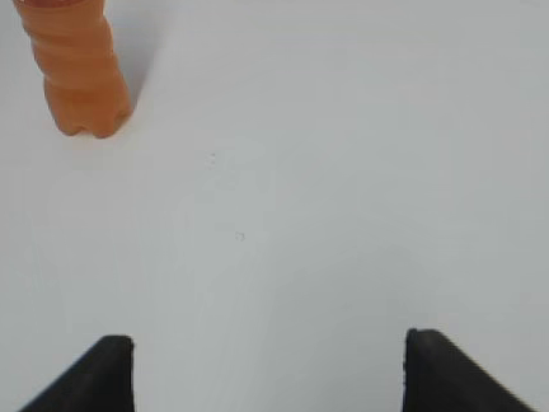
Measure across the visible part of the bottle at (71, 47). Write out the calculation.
Real size ≈ 5.3 cm
Edge pixels: (35, 56), (110, 39)
Size in the image = √((110 − 35)² + (56 − 39)²) = 77 px
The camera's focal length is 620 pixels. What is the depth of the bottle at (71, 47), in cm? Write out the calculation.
Depth = focal length × real size ÷ size in the image = 620 × 5.3 ÷ 77 = 42.7 cm
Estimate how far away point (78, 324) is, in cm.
39.6
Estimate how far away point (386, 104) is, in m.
0.53
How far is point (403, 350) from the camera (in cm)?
39.0
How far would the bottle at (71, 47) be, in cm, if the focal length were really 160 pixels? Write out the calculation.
Depth = focal length × real size ÷ size in the image = 160 × 5.3 ÷ 77 = 11.0 cm
